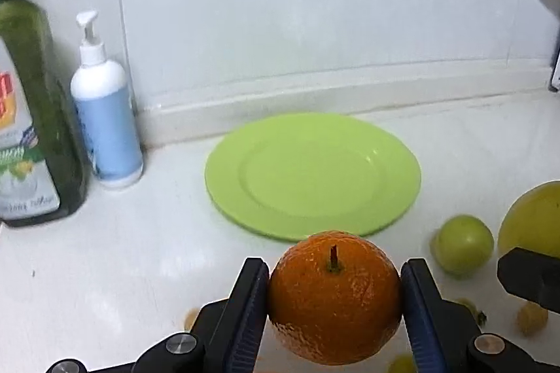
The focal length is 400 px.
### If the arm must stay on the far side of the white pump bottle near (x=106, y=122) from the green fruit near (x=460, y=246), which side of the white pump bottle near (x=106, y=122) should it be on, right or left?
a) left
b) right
a

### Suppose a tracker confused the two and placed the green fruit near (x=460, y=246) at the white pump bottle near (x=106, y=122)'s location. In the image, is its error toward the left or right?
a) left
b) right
a

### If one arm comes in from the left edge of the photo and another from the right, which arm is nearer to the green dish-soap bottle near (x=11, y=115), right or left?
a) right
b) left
b

